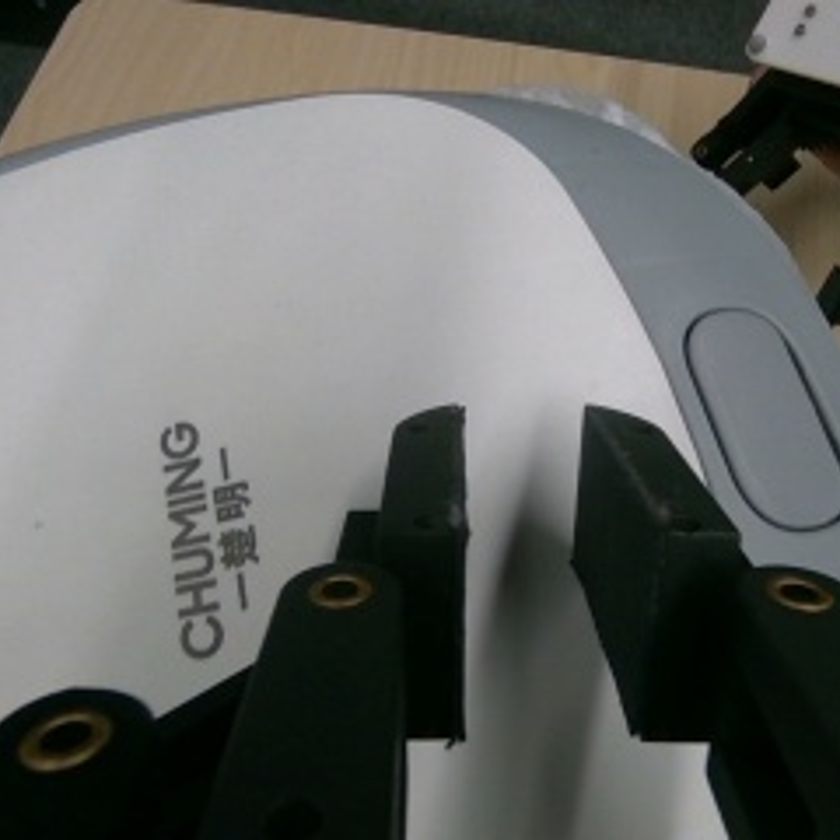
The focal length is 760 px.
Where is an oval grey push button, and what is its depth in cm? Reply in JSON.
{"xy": [764, 414], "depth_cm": 12.9}
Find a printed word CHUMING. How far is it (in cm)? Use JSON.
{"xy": [197, 540], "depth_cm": 12.1}
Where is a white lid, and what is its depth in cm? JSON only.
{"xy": [152, 334], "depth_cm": 13.6}
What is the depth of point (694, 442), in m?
0.126
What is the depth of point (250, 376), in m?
0.118
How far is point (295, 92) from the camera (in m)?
0.485
